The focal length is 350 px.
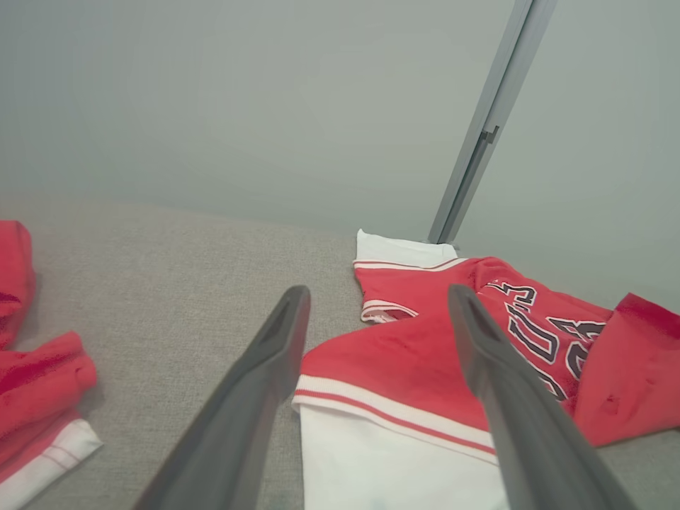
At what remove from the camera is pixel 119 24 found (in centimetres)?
50.9

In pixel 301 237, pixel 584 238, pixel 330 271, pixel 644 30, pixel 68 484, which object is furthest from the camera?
pixel 584 238

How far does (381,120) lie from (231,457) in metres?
0.62

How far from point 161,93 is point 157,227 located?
31.6cm

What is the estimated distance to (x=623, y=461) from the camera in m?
0.20

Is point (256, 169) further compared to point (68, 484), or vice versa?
point (256, 169)

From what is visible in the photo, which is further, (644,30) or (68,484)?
(644,30)

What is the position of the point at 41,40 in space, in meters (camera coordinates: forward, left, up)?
(0.510, 0.404, 0.291)

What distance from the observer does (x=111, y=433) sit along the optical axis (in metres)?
0.17

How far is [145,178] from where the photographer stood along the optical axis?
2.044 ft

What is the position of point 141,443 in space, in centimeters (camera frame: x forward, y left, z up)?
(17.3, 9.5, -9.1)

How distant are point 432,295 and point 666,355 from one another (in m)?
0.22

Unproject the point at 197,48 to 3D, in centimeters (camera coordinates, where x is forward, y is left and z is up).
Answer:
(53.4, 20.3, 29.8)

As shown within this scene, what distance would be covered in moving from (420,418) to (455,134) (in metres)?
0.57

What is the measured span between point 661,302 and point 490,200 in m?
0.36

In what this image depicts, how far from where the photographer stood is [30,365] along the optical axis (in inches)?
7.24

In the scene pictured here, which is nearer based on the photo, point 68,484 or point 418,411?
point 68,484

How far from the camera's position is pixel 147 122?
57.9 centimetres

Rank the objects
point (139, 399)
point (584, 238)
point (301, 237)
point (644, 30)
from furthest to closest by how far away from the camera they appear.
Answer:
point (584, 238) → point (644, 30) → point (301, 237) → point (139, 399)

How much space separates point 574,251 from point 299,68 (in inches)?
28.71

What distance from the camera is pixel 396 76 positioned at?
1.893 ft

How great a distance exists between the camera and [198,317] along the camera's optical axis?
9.77 inches

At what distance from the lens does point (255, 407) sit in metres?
0.07
